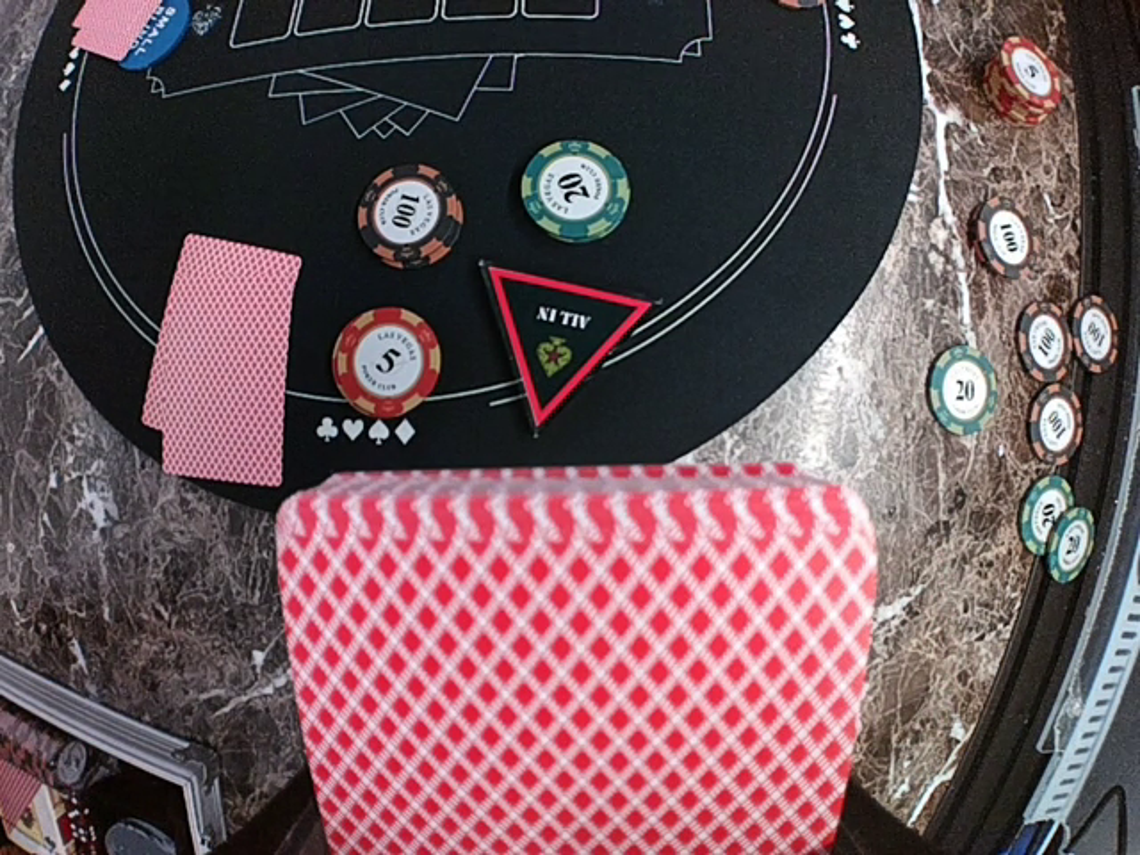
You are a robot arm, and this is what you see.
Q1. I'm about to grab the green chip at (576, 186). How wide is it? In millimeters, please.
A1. 40 mm

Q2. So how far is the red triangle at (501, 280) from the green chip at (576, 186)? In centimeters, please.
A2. 4.6 cm

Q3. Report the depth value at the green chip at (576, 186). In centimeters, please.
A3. 21.7 cm

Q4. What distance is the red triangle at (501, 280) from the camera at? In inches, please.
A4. 8.6 in

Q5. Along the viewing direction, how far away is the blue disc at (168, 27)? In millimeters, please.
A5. 220 mm

